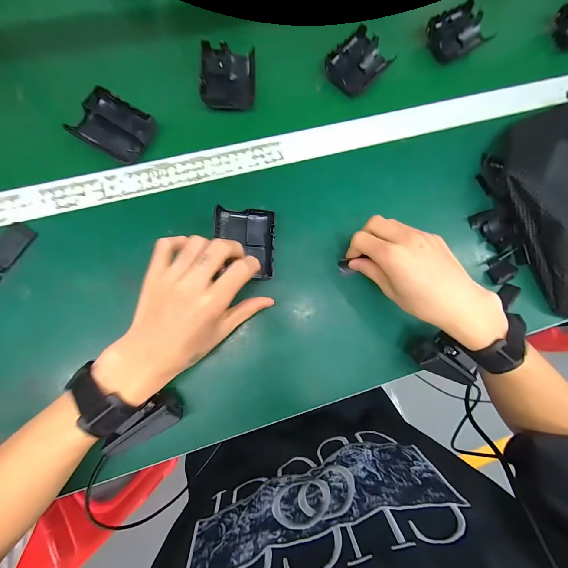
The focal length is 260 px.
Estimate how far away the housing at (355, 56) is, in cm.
36.4
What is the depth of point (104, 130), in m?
0.30
